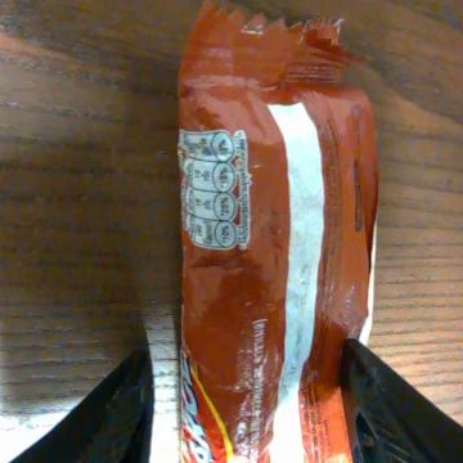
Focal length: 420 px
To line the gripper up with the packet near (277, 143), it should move one centimetre right and five centimetres up.
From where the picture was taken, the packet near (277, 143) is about eight centimetres away.
